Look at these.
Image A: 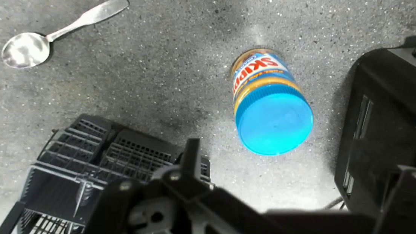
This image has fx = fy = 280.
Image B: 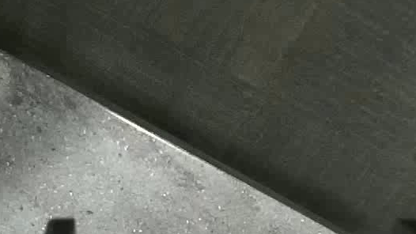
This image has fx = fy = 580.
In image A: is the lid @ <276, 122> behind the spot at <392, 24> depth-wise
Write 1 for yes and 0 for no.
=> 0
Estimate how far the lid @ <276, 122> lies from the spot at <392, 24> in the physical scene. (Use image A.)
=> 21.9 centimeters
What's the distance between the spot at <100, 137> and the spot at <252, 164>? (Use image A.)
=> 23.0 centimeters
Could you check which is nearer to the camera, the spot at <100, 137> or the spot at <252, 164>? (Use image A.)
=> the spot at <100, 137>
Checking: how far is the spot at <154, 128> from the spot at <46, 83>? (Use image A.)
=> 15.5 centimeters
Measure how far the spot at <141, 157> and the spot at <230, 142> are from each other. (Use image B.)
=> 104.3 centimeters
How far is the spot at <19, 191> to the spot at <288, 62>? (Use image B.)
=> 110.5 centimeters
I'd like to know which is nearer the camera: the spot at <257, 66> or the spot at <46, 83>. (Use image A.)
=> the spot at <257, 66>
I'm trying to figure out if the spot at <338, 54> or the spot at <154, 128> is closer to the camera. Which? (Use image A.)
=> the spot at <338, 54>
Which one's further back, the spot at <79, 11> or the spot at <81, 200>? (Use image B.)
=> the spot at <79, 11>
